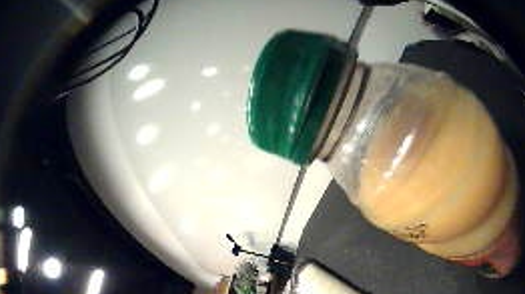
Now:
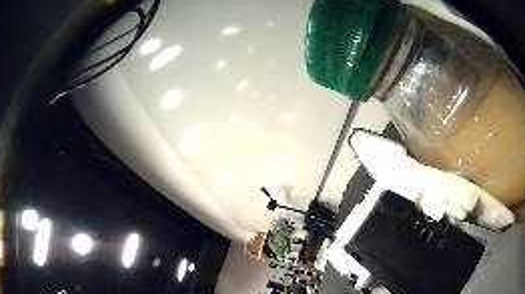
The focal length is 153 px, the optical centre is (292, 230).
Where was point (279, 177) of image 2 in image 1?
[243, 223]
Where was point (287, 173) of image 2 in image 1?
[251, 218]
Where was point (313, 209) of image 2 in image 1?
[276, 253]
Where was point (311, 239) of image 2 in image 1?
[275, 281]
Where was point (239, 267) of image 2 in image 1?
out of view
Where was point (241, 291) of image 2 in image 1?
out of view
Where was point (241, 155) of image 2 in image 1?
[208, 203]
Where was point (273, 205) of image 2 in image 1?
[237, 250]
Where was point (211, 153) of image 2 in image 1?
[180, 198]
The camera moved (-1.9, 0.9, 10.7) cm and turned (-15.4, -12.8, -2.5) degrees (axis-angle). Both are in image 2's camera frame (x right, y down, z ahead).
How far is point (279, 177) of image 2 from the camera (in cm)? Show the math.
Match in image 1: (243, 223)
Lens distortion: small
With the camera's turn undone = (243, 223) rotated by (15.4, 12.8, 2.5) degrees = (279, 180)
Shift in y = 180 − 177 = 3 px, too small to triangulate
Estimated depth ≈ 108.2 cm
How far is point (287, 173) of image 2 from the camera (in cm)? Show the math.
Match in image 1: (251, 218)
Lens distortion: small
With the camera's turn undone = (251, 218) rotated by (15.4, 12.8, 2.5) degrees = (286, 175)
Shift in y = 175 − 173 = 2 px, too small to triangulate
Estimated depth ≈ 100.5 cm
